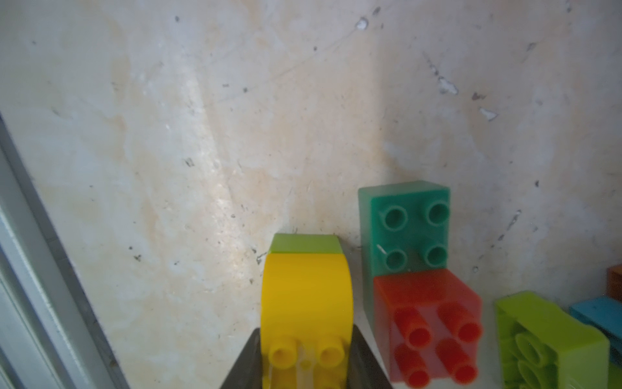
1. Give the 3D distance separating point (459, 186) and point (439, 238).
About 3.0cm
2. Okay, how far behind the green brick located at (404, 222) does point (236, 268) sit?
About 2.9cm
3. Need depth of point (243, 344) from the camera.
About 12.3cm
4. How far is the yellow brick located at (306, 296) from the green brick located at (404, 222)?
About 4.4cm
